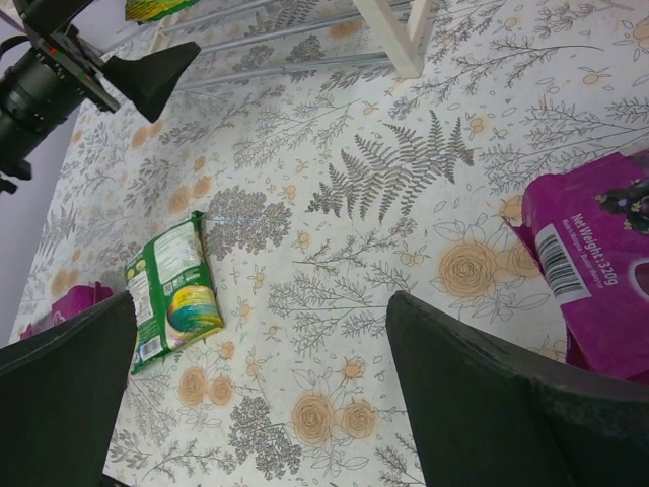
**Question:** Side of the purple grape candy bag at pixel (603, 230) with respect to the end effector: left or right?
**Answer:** right

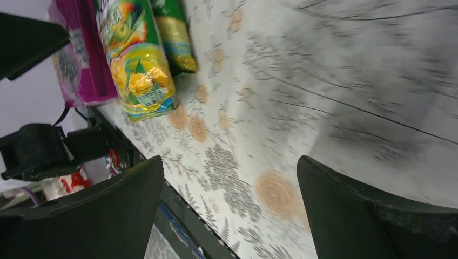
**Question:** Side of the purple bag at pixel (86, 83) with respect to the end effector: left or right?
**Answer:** left

